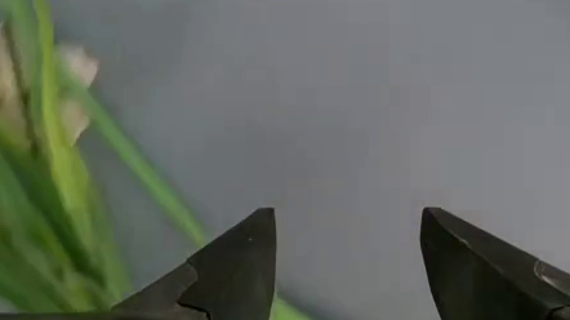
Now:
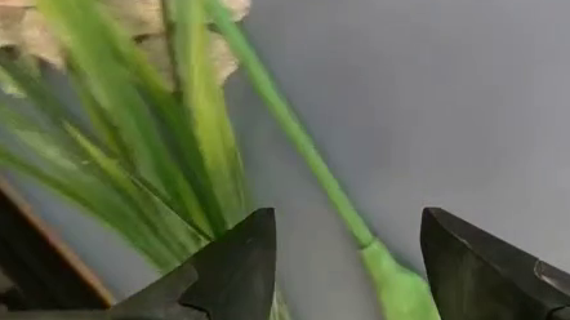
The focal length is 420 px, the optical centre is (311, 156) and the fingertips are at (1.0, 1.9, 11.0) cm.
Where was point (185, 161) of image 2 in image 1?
[43, 205]
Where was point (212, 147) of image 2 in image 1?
[70, 189]
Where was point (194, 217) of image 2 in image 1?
[56, 254]
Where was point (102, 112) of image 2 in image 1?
out of view
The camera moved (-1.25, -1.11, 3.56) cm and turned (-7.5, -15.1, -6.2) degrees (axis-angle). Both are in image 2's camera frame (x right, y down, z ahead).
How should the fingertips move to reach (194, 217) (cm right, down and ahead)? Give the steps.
In image 1: (56, 254)
Lens distortion: small
With the camera's turn undone = (56, 254) rotated by (7.5, 15.1, 6.2) degrees = (187, 171)
Shift in y = 171 - 217 = -46 px
Pixels from centre = 171 - 156 = 15 px
Depth = (focal length * move down - pixels from centre * move ahead) / shift = (420 * (-1.11) - 15 * 3.56) / (-46) = (-466.2 - 53.4) / (-46) = -519.6 / (-46) = 11.3 cm
Right of the camera = (x - centre x) * depth / focal length = (194 - 311) * 11.3 / 420 = -3.1 cm
Down from the camera = (y - centre y) * depth / focal length = (217 - 156) * 11.3 / 420 = 1.6 cm
Offset = (right, down, depth) - fingertips = (-3.1, 1.6, 11.3) - (1.0, 1.9, 11.0) = (-4.1, -0.3, 0.3) cm
Between the fingers? maybe
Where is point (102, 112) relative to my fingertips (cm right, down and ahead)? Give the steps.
In image 1: out of view, so can't triangulate
Estimated depth ~ 11.4 cm
Right of the camera = (x - centre x) * depth / focal length = (102 - 311) * 11.4 / 420 = -5.7 cm
Down from the camera = (y - centre y) * depth / focal length = (112 - 156) * 11.4 / 420 = -1.2 cm
Offset = (right, down, depth) - fingertips = (-5.7, -1.2, 11.4) - (1.0, 1.9, 11.0) = (-6.7, -3.1, 0.4) cm
Between the fingers? no
